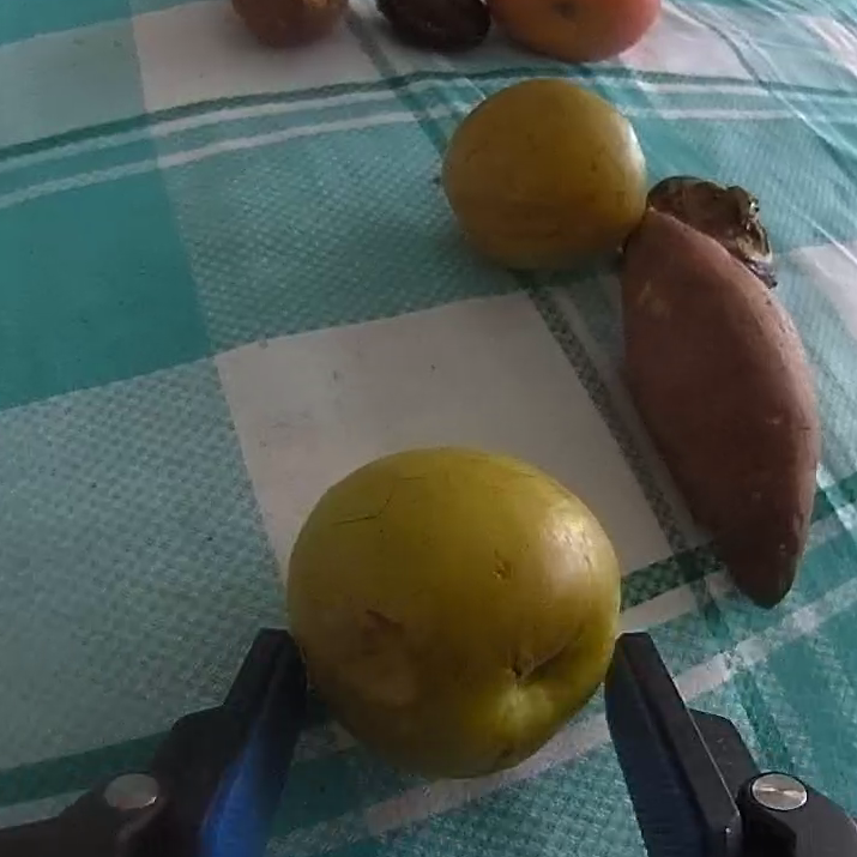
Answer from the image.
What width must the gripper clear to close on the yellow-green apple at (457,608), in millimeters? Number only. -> 49
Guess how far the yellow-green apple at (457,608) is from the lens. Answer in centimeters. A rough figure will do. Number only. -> 9
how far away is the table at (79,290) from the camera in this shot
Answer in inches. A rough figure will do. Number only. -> 6
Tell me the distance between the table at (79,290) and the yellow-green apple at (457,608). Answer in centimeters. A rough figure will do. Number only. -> 13
